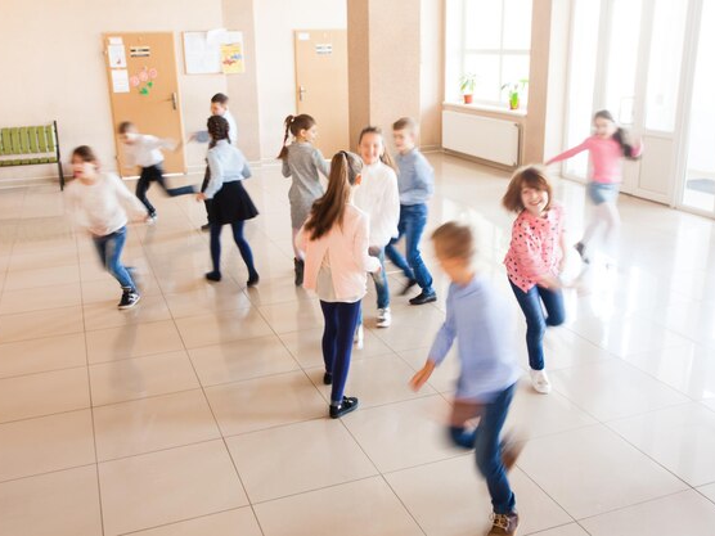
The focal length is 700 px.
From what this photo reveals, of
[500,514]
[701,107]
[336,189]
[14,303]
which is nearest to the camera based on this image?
[500,514]

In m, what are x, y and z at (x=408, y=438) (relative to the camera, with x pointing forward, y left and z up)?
(3.61, -0.26, -0.88)

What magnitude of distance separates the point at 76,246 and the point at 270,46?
19.0ft

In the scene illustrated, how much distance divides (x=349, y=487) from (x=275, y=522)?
39 cm

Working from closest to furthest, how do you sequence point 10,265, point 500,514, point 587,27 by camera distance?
point 500,514 → point 10,265 → point 587,27

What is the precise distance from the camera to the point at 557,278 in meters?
3.91

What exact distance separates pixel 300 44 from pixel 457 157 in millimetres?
3355

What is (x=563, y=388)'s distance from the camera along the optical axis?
4119mm

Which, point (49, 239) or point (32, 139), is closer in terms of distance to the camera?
point (49, 239)

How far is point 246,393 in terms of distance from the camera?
4.12 meters

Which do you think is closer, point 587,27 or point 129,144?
point 129,144

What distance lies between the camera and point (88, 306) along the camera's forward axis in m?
5.63

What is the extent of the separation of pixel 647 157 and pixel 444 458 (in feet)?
22.3

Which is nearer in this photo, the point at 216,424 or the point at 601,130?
the point at 216,424

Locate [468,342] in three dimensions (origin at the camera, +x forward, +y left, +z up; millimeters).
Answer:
(2646, -418, -280)

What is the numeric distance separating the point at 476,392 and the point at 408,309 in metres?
2.77

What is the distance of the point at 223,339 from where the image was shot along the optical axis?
4.90m

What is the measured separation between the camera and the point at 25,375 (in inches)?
174

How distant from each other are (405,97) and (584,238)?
97.3 inches

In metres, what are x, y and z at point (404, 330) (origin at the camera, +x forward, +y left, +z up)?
(4.99, -0.33, -0.45)

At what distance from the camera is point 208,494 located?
10.5 ft

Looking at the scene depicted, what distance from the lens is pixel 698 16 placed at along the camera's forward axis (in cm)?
791

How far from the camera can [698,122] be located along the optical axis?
26.7ft
